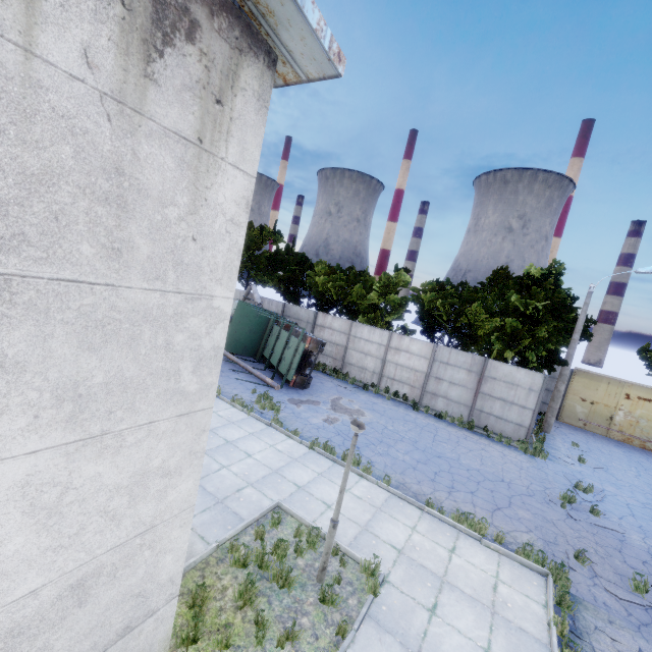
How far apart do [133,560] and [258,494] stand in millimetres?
5274

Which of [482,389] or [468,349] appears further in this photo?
[468,349]

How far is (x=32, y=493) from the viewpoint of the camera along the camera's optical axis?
2.61 m

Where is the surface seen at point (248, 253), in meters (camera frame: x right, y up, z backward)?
(-6.85, 6.40, -28.66)

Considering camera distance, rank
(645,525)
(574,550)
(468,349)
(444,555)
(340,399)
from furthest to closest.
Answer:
(468,349)
(340,399)
(645,525)
(574,550)
(444,555)

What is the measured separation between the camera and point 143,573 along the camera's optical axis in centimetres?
375

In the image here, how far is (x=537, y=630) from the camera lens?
645 centimetres

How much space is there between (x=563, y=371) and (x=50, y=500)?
22.9 metres

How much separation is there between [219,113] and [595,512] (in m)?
15.6

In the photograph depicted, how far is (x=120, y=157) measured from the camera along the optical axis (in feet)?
8.33

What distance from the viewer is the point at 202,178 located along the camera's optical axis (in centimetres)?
314

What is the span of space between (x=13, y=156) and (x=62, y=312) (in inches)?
41.5

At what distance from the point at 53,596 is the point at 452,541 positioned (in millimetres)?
8510

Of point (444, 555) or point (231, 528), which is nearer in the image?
point (231, 528)

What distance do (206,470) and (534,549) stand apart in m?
9.18

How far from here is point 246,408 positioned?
13164mm

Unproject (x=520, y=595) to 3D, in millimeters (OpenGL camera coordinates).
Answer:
(4279, -5941, -7188)

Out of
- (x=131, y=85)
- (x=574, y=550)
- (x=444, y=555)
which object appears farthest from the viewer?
(x=574, y=550)

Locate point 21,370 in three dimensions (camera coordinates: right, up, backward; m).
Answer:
(-2.20, -0.32, -2.36)

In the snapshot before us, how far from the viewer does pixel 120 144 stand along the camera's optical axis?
8.26 ft

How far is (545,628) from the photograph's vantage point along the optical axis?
6.53 m

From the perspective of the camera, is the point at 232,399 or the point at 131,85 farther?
the point at 232,399

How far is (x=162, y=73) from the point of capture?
2.63 meters
